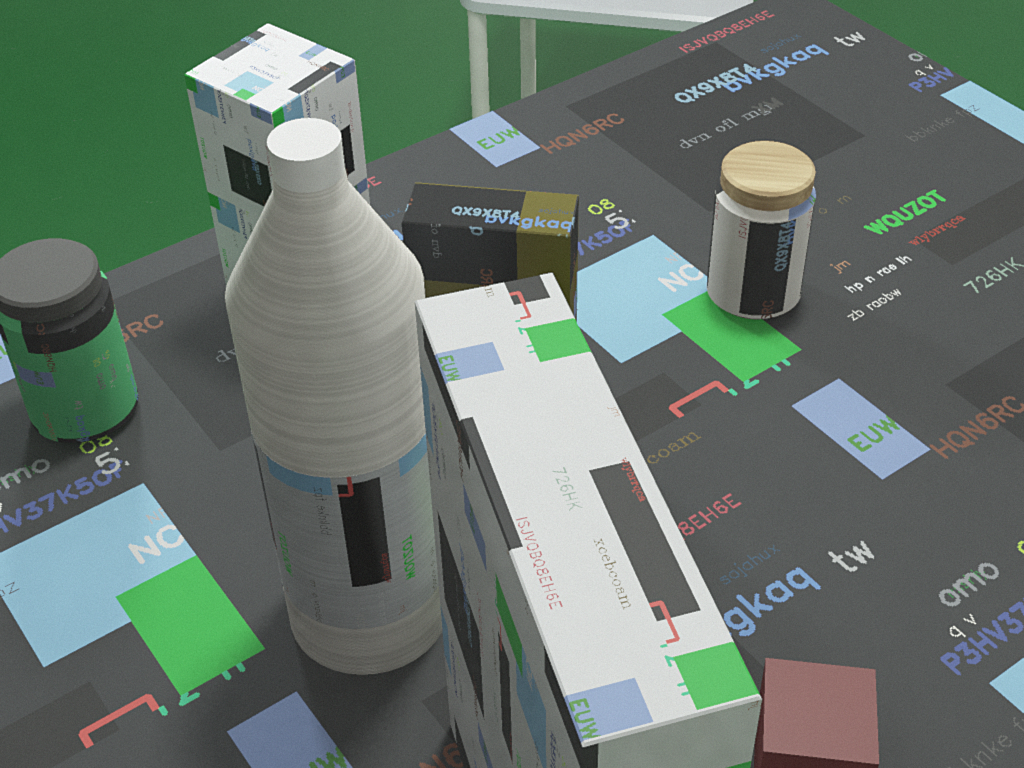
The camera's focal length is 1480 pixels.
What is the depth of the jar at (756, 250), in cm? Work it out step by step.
Actual size ≈ 11.6 cm
Edges: (747, 318), (772, 142)
Size in the image = √((772 − 747)² + (318 − 142)²) = 178 px
Distance = focal length × actual size / size in the image = 1480 × 11.6 / 178 = 96.4 cm
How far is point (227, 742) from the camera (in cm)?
75.8
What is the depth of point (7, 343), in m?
0.86
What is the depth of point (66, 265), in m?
0.86
